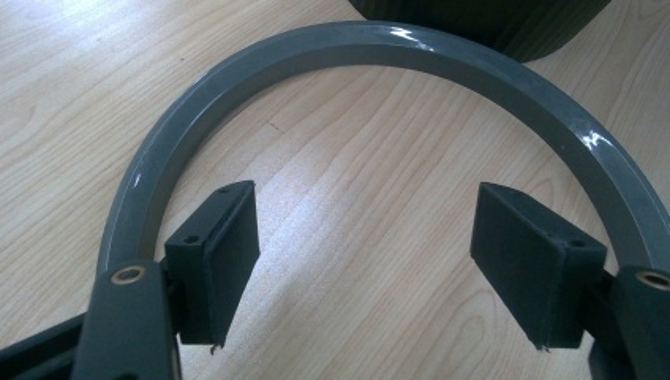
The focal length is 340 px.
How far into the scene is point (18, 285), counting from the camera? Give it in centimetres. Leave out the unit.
14.4
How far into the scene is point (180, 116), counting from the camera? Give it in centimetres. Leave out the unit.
16.5
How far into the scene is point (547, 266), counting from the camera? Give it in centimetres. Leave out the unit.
7.2
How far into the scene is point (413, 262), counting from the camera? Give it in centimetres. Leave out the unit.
16.3
